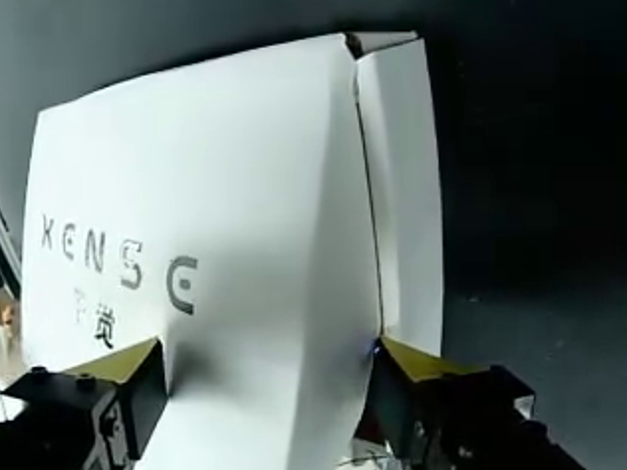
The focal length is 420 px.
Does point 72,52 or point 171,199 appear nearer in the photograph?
point 171,199

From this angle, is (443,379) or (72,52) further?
(72,52)

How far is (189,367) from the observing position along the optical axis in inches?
4.58

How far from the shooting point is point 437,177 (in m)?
0.120

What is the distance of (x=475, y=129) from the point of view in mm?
111

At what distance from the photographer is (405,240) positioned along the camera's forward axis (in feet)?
0.358

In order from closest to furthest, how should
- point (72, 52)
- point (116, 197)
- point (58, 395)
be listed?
point (58, 395)
point (116, 197)
point (72, 52)

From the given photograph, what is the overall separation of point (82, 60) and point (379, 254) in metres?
0.211

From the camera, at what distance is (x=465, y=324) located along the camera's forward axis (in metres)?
0.146

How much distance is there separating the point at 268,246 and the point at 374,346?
4.2 centimetres

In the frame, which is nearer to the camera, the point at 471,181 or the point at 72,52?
the point at 471,181

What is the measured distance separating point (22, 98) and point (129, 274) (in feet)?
0.919

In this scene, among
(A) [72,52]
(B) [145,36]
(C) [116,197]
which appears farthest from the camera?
(A) [72,52]

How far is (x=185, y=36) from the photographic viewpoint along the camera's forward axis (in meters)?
0.153

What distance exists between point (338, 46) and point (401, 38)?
0.080 ft

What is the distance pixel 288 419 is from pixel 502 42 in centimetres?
11.2

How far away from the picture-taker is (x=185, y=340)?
0.116m

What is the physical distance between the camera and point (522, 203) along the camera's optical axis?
113 millimetres

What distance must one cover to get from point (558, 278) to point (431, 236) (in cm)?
4.6

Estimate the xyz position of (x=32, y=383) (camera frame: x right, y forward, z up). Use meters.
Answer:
(-0.057, 0.069, -0.033)

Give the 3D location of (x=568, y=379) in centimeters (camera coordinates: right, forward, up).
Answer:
(9.7, 13.0, -5.6)

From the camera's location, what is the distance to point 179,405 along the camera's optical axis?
11.9cm

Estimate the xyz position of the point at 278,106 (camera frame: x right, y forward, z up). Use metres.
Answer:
(-0.008, 0.095, 0.030)
